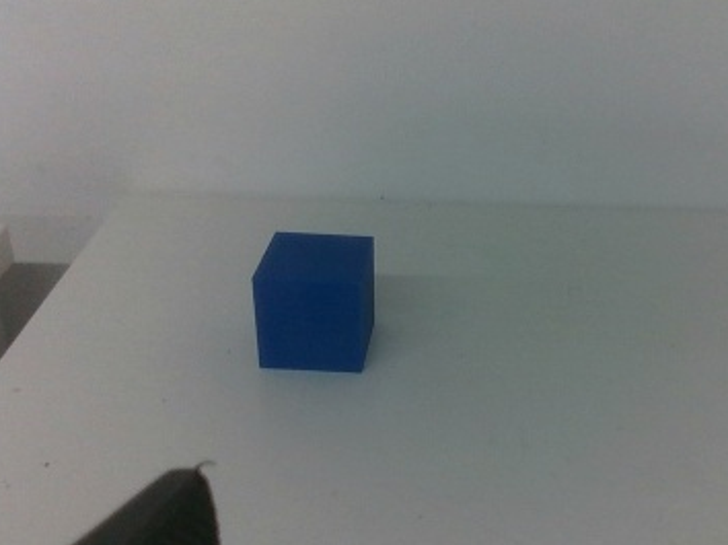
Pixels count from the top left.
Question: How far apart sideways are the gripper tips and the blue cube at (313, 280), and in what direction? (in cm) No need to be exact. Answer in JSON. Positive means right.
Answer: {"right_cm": -8}

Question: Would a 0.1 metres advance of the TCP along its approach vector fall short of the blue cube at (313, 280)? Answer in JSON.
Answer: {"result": true}

